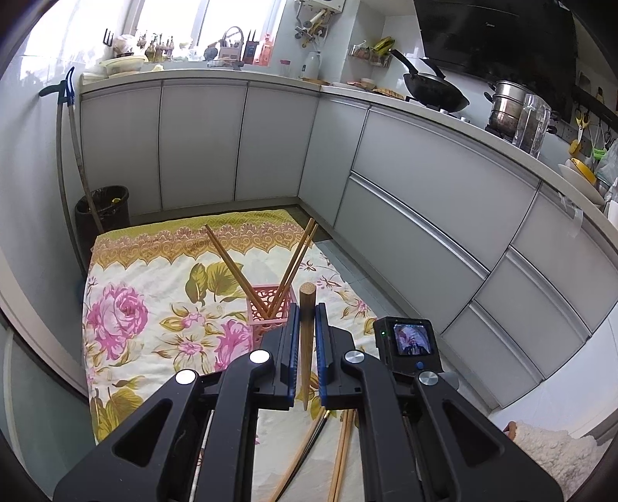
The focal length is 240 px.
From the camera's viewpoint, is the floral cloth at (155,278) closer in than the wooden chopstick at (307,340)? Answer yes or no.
no
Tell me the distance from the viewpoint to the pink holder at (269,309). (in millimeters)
374 millimeters or so.
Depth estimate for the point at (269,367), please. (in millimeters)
The depth is 74 millimeters.
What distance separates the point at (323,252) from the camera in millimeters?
I'd say 1203 millimeters.
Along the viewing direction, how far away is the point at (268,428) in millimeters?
Roughly 274 millimeters from the viewpoint.
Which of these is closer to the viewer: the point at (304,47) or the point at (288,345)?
It looks like the point at (288,345) is nearer.
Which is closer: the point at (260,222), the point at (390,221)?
That would be the point at (260,222).
